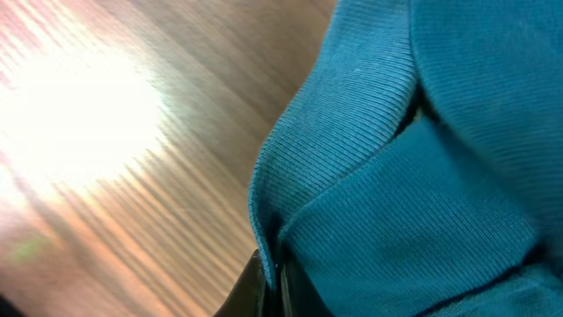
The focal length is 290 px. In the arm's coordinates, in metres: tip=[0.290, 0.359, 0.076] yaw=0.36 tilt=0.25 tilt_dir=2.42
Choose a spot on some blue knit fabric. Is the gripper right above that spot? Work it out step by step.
Blue knit fabric: at (411, 215)
Going straight down, the gripper lands at: (295, 185)
Offset right in the picture ≈ 0.057 m
Offset up in the picture ≈ -0.001 m
Picture right, in the arm's axes = (cos(yaw), sin(yaw)) = (cos(0.36), sin(0.36)) = (0.936, 0.352)
Picture up, in the arm's axes = (-sin(yaw), cos(yaw)) = (-0.352, 0.936)
Move = offset right × picture right + offset up × picture up = 0.057 × (0.936, 0.352) + (-0.001) × (-0.352, 0.936) = (0.054, 0.019) m
Goal = tip + move = (0.290, 0.359) + (0.054, 0.019) = (0.344, 0.378) m
Length of the move = √(0.054² + 0.019²) = 0.057 m
Lined up (within 0.02 m)? 0.057 ≥ 0.02, so no
